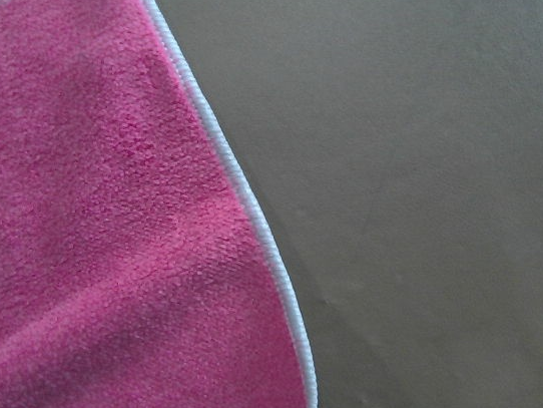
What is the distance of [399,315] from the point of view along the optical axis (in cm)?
17.8

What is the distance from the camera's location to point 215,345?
184 millimetres

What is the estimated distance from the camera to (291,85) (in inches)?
7.40

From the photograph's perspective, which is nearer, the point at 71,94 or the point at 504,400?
the point at 504,400

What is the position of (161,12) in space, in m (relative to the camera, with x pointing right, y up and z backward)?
(-0.046, 0.080, -0.196)

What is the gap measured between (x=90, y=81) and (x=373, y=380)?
6.53 inches

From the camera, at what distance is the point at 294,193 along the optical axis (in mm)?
185

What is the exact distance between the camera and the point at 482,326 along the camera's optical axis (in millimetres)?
175

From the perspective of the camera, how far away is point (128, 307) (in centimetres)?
18.5

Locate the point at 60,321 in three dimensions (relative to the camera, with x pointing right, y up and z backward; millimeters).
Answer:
(-86, -48, -188)

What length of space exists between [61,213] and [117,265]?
3.3 centimetres

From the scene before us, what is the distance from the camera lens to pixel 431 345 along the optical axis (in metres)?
0.177

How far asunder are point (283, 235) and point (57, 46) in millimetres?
125

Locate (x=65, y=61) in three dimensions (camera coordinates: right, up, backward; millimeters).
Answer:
(-87, 60, -197)

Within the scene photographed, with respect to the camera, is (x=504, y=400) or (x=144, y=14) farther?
(x=144, y=14)

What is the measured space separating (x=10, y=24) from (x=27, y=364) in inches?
5.69

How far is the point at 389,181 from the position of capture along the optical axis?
182 mm

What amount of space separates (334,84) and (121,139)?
8.9 centimetres

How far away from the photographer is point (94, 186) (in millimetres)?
191

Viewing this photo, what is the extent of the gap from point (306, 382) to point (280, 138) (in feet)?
0.316
